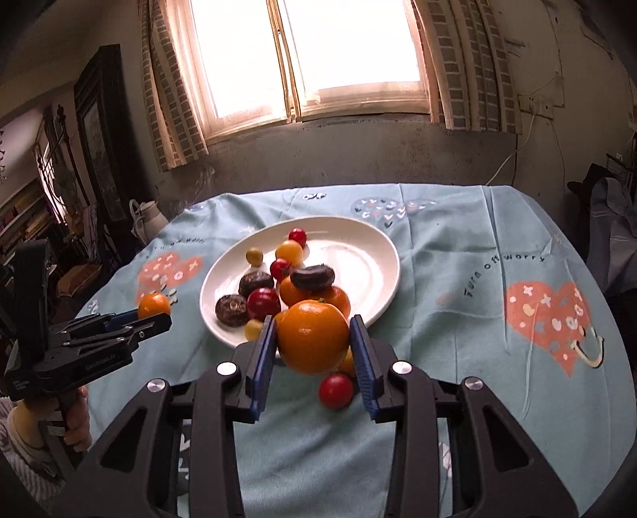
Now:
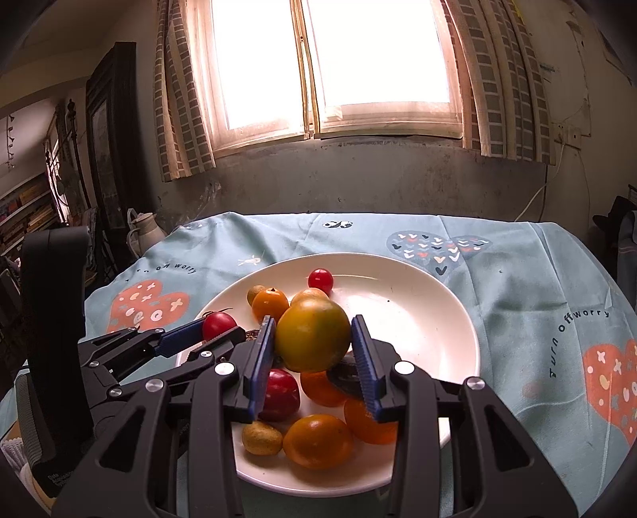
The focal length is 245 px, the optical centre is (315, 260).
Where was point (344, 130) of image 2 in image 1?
[323, 112]
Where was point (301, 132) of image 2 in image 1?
[284, 116]
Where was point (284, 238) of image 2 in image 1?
[271, 209]
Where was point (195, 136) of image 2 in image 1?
[187, 128]
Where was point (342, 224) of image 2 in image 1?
[318, 196]
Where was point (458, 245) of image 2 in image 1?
[407, 206]
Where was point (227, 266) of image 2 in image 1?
[229, 234]
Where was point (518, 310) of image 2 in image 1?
[447, 250]
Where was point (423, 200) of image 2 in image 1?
[398, 170]
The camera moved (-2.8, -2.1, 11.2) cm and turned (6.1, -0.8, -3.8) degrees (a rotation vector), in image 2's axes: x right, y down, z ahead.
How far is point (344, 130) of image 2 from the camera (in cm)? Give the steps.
Match in image 1: (323, 112)
Lens distortion: too large to triangulate
Depth ≈ 79.3 cm
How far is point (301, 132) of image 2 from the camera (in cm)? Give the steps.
Match in image 1: (284, 116)
Lens distortion: too large to triangulate
Depth ≈ 82.9 cm
